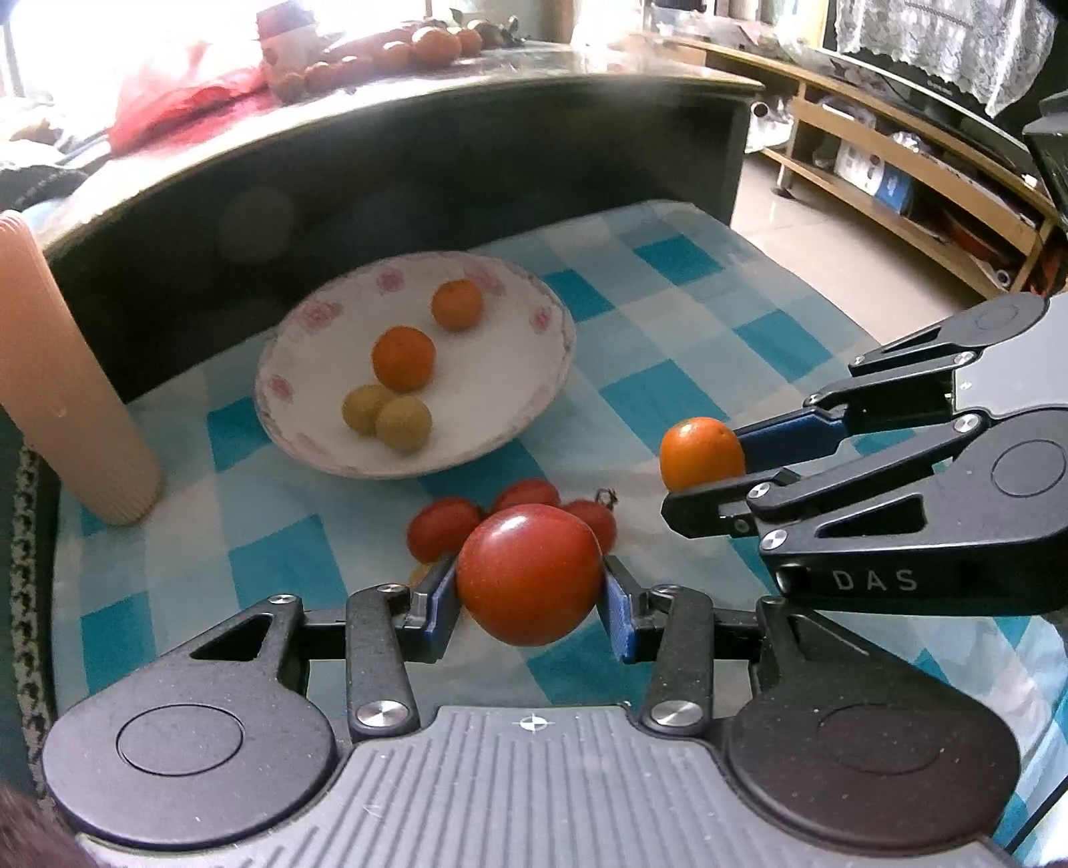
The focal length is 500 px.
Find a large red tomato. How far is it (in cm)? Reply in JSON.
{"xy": [530, 572], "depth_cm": 12.5}
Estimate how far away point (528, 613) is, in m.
0.12
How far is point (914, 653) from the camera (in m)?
0.18
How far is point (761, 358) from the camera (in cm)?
29.6
